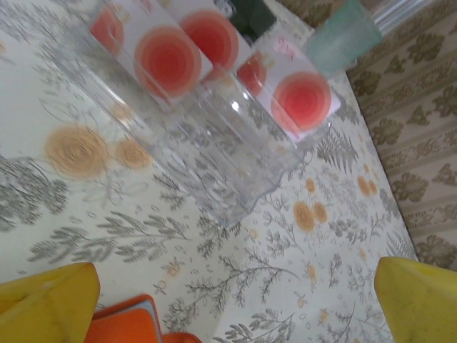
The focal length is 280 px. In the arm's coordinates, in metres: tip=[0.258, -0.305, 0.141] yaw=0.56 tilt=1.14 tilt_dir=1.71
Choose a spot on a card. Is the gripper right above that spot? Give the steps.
Card: at (136, 30)
Where the gripper would land: (106, 303)
Error right in the picture ≈ -0.036 m, after correcting for the viewing angle (in raw pixels, the point is right of the landing spot)
Error up in the picture ≈ 0.183 m
Picture right, in the arm's axes = (cos(yaw), sin(yaw)) = (cos(0.56), sin(0.56)) = (0.847, 0.531)
Picture up, in the arm's axes = (-sin(yaw), cos(yaw)) = (-0.531, 0.847)
Move = error right × picture right + error up × picture up = -0.036 × (0.847, 0.531) + 0.183 × (-0.531, 0.847) = (-0.128, 0.136) m
Goal = tip + move = (0.258, -0.305) + (-0.128, 0.136) = (0.130, -0.169) m
Length of the move = √((-0.128)² + 0.136²) = 0.187 m
Lined up (within 0.02 m)? 0.187 ≥ 0.02, so no
